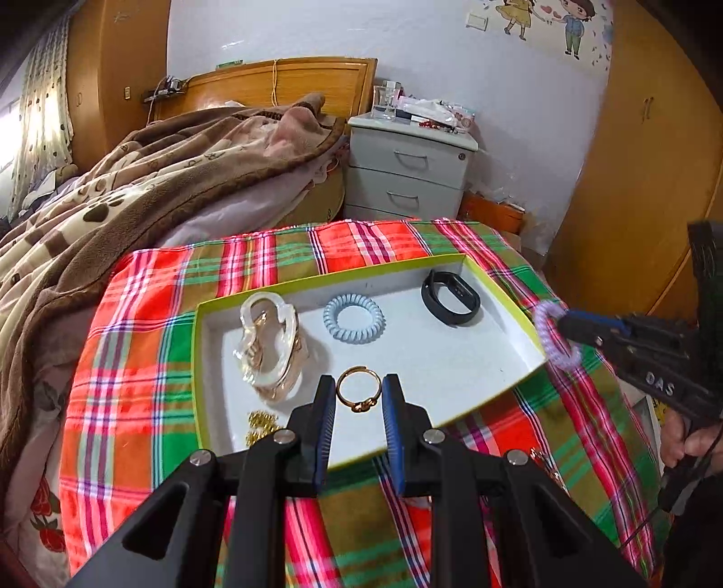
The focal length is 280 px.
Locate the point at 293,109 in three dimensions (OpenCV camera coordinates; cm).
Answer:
(-20.1, -63.5, 69.1)

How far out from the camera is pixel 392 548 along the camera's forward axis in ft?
0.41

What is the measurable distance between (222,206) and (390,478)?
50.5 cm

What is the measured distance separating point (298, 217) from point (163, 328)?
1.806 ft

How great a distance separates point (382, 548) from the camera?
0.12 meters

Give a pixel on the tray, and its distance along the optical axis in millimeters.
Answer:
[452, 362], 228 millimeters

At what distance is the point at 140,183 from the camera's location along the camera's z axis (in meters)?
0.55

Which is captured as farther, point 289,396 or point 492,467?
point 289,396

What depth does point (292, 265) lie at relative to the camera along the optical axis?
0.28 meters

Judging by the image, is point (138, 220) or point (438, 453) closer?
point (438, 453)

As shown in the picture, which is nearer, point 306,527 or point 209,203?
point 306,527

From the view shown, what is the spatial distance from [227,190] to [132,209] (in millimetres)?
191

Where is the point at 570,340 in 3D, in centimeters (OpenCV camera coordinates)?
(15.3, 2.1, 15.6)

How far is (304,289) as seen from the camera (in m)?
0.24

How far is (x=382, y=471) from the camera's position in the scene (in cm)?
16.2

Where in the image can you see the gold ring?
[358, 390]

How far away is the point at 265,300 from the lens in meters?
0.22

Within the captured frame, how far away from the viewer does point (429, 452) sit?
7.2 cm

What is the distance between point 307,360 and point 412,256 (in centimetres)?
18.1
